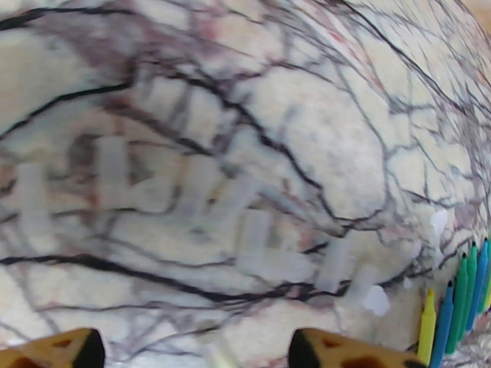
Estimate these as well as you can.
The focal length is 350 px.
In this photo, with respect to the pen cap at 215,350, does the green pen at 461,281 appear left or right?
Right
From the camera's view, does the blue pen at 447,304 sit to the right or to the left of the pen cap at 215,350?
Right
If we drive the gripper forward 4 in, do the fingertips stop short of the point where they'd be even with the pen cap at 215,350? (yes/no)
No
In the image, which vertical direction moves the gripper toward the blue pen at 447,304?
Down
